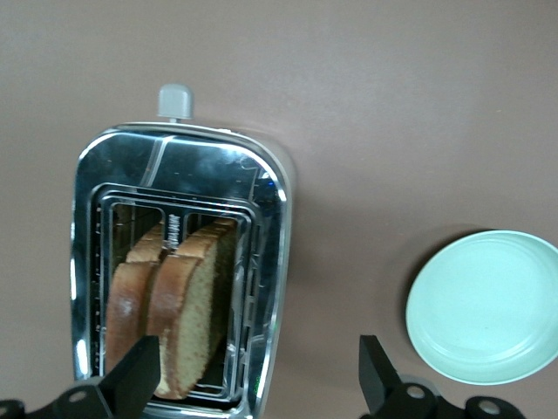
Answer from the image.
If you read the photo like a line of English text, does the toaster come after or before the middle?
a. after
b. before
b
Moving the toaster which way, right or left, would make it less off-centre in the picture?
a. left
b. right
b
